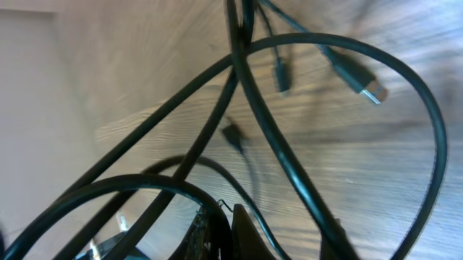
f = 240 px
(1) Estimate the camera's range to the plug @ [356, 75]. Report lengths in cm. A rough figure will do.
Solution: 16 cm
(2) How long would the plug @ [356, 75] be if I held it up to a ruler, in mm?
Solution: 48 mm
